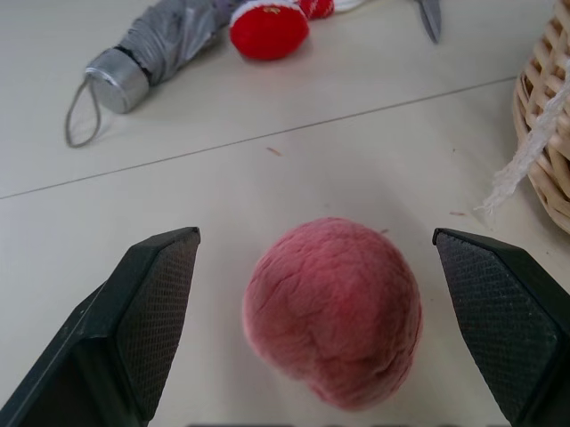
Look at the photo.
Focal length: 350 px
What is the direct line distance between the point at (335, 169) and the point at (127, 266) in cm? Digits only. 13.8
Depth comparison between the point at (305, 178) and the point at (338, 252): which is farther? point at (305, 178)
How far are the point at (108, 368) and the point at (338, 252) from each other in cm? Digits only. 6.6
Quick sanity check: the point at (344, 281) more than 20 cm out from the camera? No.
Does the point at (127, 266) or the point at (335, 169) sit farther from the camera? point at (335, 169)
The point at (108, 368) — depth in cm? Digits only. 5.9
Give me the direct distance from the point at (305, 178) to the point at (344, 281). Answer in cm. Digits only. 9.9
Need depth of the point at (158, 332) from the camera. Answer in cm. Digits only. 7.2
